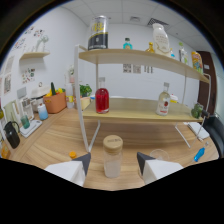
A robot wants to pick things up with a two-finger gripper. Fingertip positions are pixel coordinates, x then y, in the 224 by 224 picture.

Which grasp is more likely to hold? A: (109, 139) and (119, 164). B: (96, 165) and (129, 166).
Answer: A

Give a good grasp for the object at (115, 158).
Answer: [[98, 151], [127, 151]]

